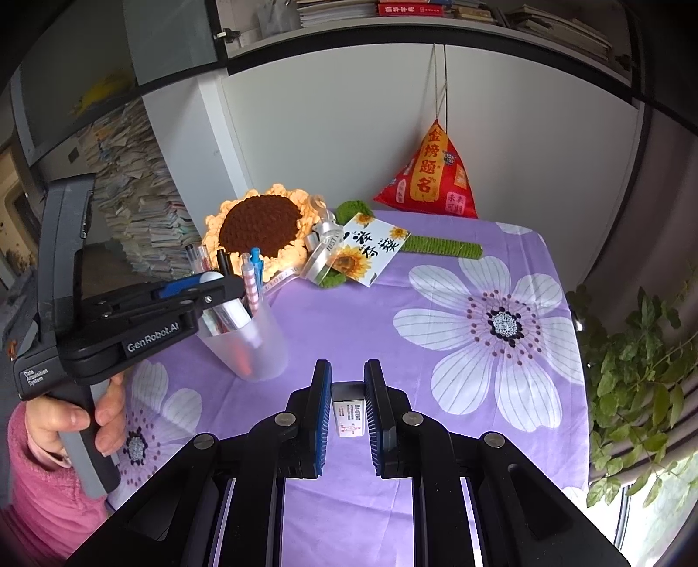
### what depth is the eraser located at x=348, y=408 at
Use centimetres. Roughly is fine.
12 cm

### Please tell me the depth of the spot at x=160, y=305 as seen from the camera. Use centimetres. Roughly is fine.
12 cm

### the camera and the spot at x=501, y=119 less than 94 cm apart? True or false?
true

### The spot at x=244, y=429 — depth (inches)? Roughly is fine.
9 in

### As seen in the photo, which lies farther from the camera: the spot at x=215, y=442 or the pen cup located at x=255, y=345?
the pen cup located at x=255, y=345

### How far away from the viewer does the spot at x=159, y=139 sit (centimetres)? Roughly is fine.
54 cm

